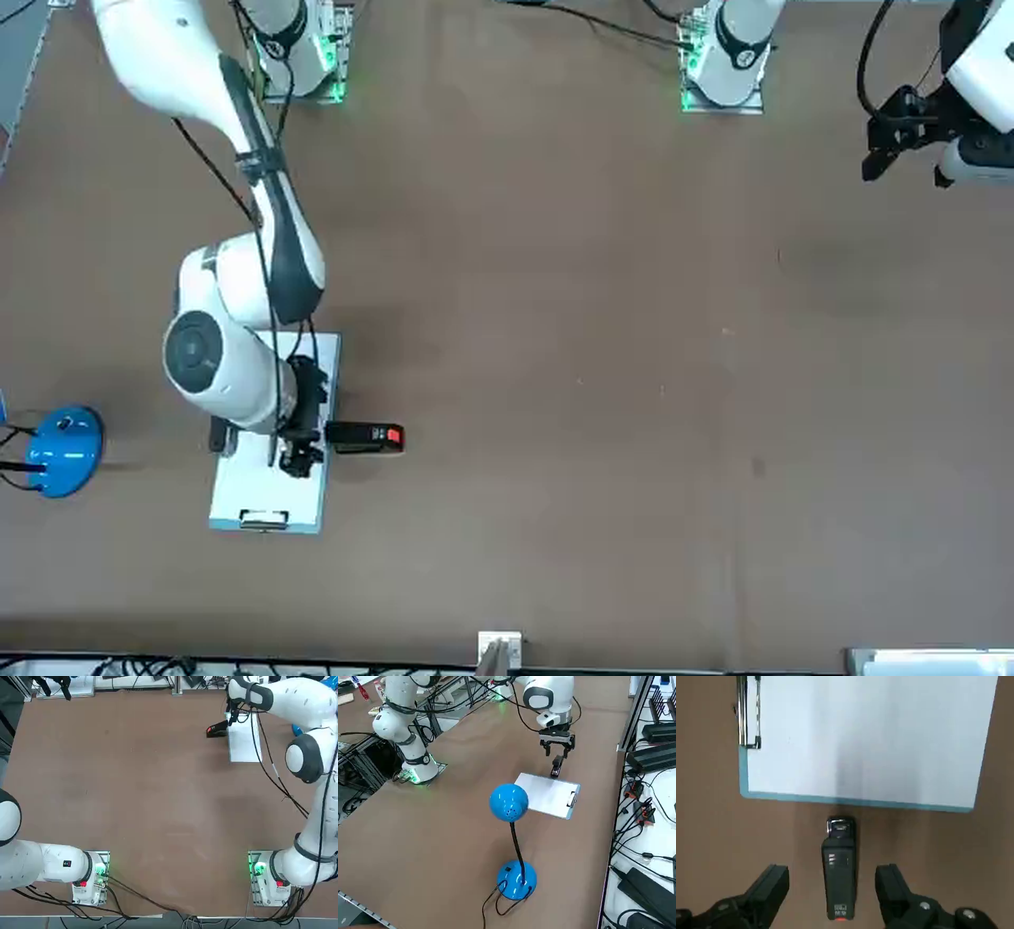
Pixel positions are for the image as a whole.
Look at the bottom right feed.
[request] will need to grip the stapler located at (x=840, y=874), how wide is it
Answer in inches.
[reply] 1.3in
[request] Estimate, in the real 3D scene, the distance from the paper located at (x=869, y=736) to the stapler located at (x=840, y=874). Answer in inches.
[reply] 6.5in
[request] What's the end-to-end length of the stapler located at (x=840, y=874), in inches?
[reply] 4.9in
[request] The paper located at (x=869, y=736) or the stapler located at (x=840, y=874), which one's closer?
[reply] The stapler
